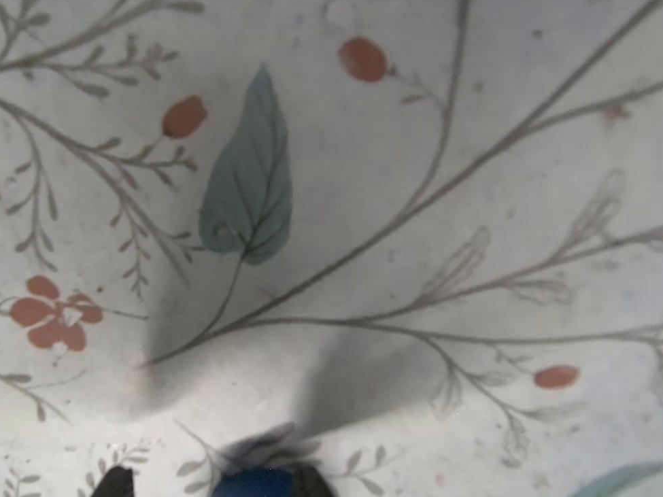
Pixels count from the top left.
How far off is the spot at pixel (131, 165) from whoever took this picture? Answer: 7.7 cm
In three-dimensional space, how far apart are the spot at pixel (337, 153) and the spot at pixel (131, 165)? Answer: 3.7 cm
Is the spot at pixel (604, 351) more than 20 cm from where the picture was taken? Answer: no
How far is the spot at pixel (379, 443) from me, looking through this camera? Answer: 11.1 cm
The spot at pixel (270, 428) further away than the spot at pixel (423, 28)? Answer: yes
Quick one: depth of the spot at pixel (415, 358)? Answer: 10.2 cm
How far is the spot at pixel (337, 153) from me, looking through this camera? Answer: 8.2 cm
